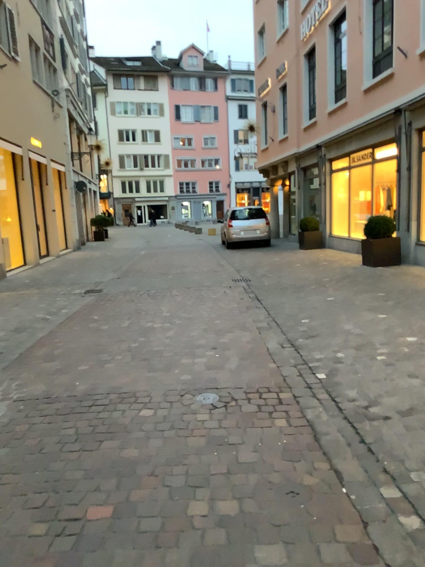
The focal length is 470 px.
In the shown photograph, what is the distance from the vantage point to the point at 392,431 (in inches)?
107

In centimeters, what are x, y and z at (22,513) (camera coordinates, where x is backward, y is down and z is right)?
(-212, 107, -86)

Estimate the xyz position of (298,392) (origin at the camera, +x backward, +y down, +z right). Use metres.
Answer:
(-3.43, 0.84, 0.64)

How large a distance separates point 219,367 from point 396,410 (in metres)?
1.53

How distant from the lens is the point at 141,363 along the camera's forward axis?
166 inches

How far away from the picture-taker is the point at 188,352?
14.7 ft

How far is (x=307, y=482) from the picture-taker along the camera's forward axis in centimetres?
227

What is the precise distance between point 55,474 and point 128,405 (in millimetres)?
886

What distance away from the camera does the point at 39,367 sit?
4227mm

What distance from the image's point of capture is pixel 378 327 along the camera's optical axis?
16.0ft

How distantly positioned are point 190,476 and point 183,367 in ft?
5.62

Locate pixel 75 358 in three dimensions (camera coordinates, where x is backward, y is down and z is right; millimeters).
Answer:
(-4398, 767, -1283)

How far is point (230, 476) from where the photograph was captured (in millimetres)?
2350

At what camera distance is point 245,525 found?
1974mm

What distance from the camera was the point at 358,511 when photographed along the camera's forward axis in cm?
205

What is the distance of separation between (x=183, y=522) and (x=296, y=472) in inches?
26.2

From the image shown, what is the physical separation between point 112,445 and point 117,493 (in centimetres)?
50
